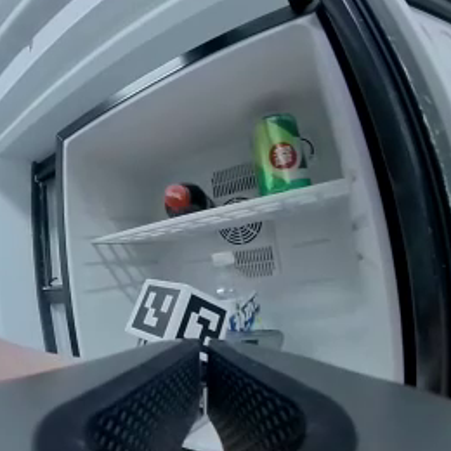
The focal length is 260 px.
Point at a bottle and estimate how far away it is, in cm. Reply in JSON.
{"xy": [181, 196], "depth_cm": 31.4}
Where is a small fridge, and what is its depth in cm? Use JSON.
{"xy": [436, 259], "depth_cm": 12.3}
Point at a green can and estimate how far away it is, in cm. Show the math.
Position in the image: (278, 144)
Edges: (254, 158), (303, 148)
Size in the image = √((303 − 254)² + (158 − 148)²) = 50 px
Actual size ≈ 6.0 cm
Distance from the camera = focal length × actual size / size in the image = 260 × 6.0 / 50 = 31.2 cm
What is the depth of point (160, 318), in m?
0.24
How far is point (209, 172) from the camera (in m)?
0.48
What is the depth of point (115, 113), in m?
0.32
